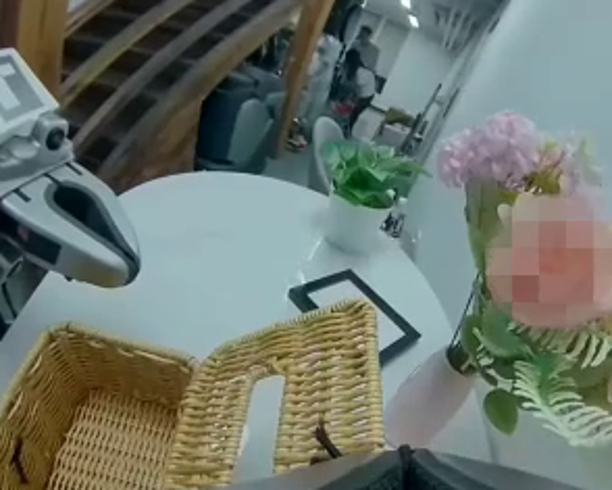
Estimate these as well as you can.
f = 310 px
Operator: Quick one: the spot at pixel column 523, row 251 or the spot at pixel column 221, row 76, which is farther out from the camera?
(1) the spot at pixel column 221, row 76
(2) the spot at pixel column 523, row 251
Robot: 1
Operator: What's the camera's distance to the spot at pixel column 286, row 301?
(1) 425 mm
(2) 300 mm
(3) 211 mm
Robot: 1
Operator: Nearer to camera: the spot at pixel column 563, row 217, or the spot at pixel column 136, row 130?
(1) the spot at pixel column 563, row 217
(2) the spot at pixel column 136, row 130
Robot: 1
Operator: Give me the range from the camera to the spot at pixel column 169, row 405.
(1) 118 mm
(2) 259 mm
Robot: 2
